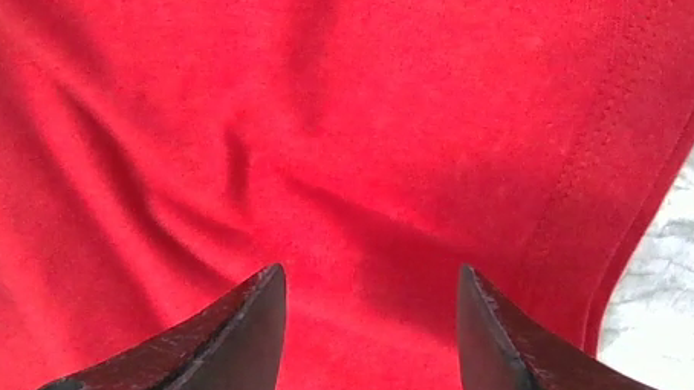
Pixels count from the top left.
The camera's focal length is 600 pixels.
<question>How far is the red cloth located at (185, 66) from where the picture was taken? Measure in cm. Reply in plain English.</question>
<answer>Roughly 18.5 centimeters.</answer>
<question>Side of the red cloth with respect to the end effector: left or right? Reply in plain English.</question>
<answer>Pretty sure it's left.</answer>
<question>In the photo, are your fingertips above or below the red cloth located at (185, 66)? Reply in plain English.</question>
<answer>In the photo, the fingertips are below the red cloth located at (185, 66).</answer>
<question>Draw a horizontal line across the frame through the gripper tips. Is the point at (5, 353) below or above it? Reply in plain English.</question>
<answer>In the frame, the point at (5, 353) is below the gripper tips.</answer>
